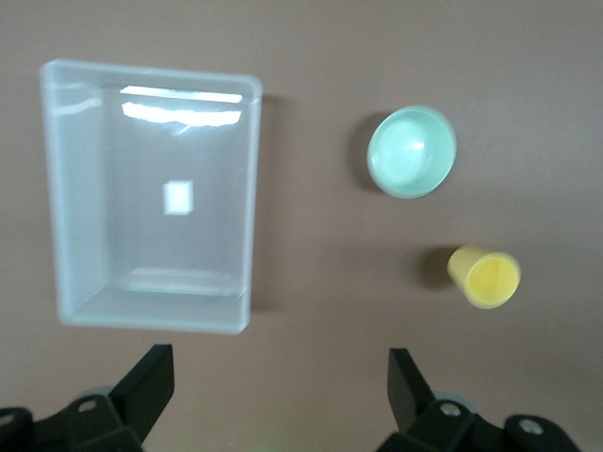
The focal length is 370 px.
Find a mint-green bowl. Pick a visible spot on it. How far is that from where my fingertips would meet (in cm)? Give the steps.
Where the fingertips would meet: at (281, 368), depth ≈ 16.4 cm
Mint-green bowl: at (411, 154), depth ≈ 54.7 cm
Ahead = object depth − fingertip depth = 54.7 − 16.4 = 38.3 cm
Right of the fingertips ≈ 17.1 cm
Down from the fingertips ≈ -17.5 cm
Distance = √(ahead² + right² + down²) = √(38.3² + 17.1² + (-17.5)²) = 45.4 cm
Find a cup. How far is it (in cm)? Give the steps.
Pixel: (486, 275)
Opposite edges: (448, 270), (518, 285)
Size in the image = √((518 − 448)² + (285 − 270)²) = 72 px
True size ≈ 10.1 cm
Distance from the camera = focal length × true size ÷ size in the image = 370 × 10.1 ÷ 72 = 51.9 cm
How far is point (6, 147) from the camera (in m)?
0.52
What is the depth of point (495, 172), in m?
0.56
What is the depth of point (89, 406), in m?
0.10
